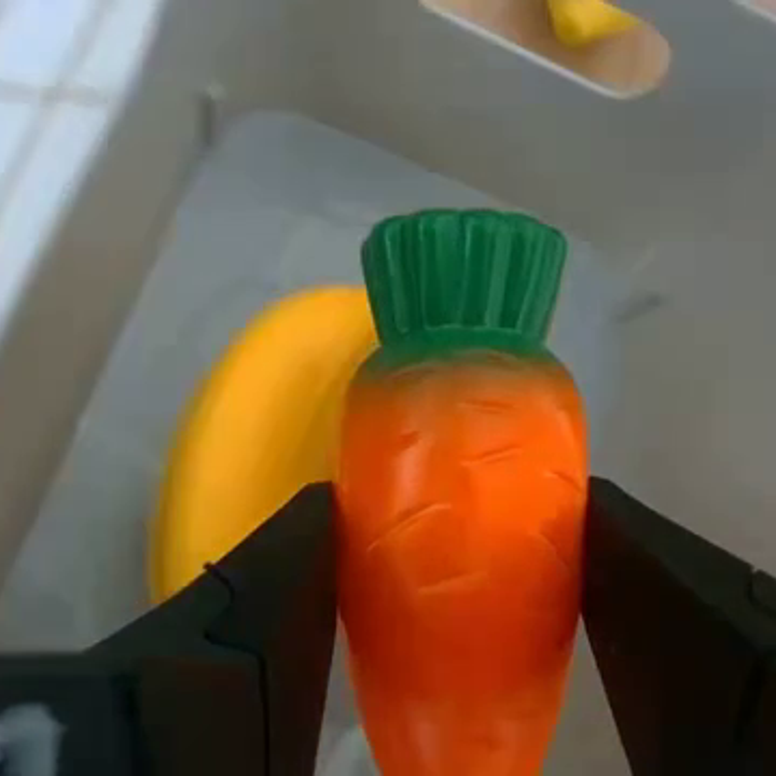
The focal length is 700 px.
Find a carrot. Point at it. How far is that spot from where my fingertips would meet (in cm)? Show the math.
Where the fingertips would meet: pixel (451, 508), depth ≈ 10.9 cm
Carrot: pixel (462, 434), depth ≈ 8.2 cm
Ahead = object depth - fingertip depth = 8.2 - 10.9 = -2.7 cm
Right of the fingertips ≈ -0.1 cm
Down from the fingertips ≈ -1.3 cm
Straight-line distance = sqrt(ahead^2 + right^2 + down^2) = sqrt((-2.7)^2 + (-0.1)^2 + (-1.3)^2) = 3.0 cm
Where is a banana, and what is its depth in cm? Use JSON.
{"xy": [261, 417], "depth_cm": 13.3}
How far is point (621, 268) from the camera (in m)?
0.194
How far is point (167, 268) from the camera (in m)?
0.163
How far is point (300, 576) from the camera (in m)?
0.073
